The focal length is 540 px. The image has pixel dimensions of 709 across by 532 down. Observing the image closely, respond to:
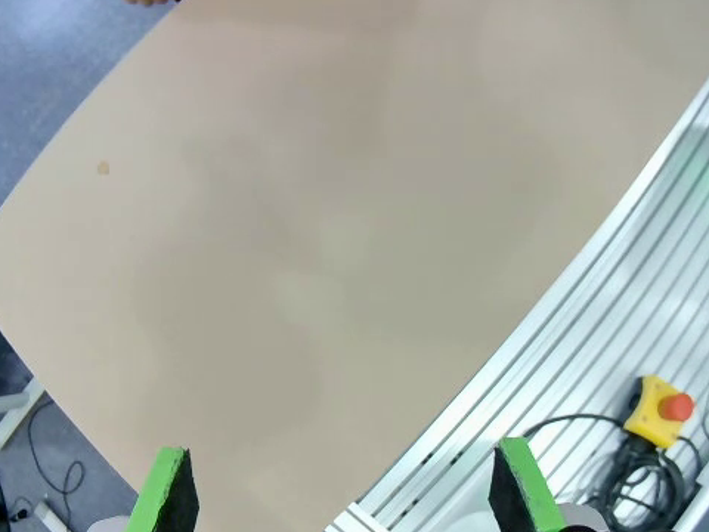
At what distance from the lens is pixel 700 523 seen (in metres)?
0.590

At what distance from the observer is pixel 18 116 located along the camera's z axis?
162.7 centimetres

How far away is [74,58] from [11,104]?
0.988ft

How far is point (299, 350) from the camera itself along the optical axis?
1.902 feet

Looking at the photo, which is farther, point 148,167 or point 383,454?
point 148,167

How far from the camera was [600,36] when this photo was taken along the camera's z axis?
60.8cm

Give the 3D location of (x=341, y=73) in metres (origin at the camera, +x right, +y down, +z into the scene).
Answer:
(-0.014, -0.232, 0.618)

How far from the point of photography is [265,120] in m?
0.616

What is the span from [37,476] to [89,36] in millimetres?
1541

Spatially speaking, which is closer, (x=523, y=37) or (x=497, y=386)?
(x=523, y=37)

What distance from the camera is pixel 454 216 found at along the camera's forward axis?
589mm

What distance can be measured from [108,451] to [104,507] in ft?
3.730

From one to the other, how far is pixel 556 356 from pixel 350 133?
0.403 meters

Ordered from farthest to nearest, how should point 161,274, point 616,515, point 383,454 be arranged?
1. point 616,515
2. point 161,274
3. point 383,454

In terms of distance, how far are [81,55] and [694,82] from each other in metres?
1.827

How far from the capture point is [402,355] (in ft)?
1.878

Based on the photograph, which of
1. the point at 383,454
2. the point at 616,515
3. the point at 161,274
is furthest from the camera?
the point at 616,515

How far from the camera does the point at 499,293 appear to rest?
0.575 m

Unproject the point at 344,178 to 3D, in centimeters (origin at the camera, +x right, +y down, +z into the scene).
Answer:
(-1.1, -9.9, 60.1)

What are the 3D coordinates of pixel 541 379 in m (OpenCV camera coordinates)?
(0.257, 0.151, 0.693)

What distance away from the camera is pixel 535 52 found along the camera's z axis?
0.609 metres

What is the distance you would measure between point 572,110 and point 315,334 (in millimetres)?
406

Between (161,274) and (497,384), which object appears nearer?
(161,274)
